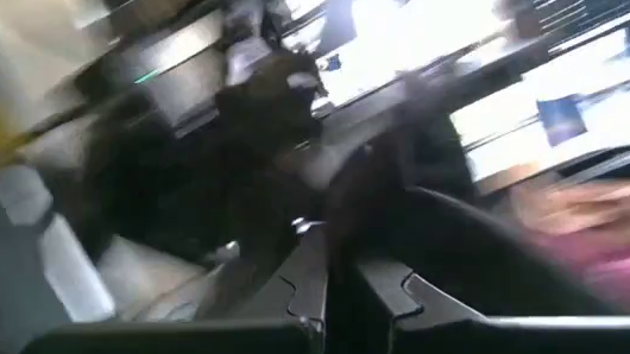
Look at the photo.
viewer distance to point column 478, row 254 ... 11 cm
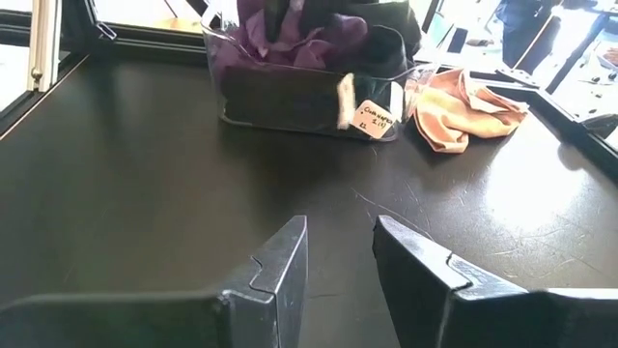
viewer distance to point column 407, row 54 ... 33 cm
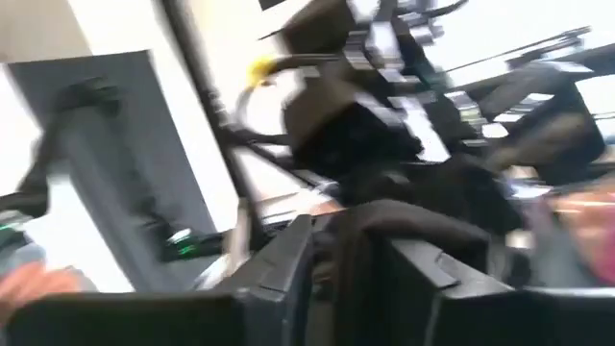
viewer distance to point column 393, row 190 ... 15 cm
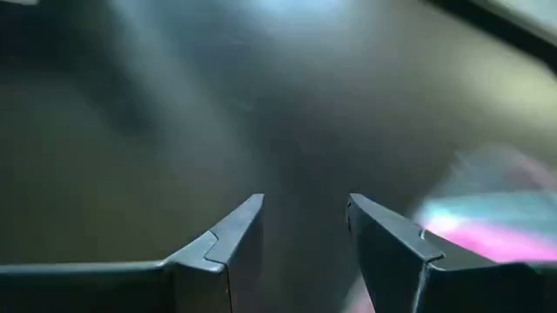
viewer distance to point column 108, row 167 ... 27 cm
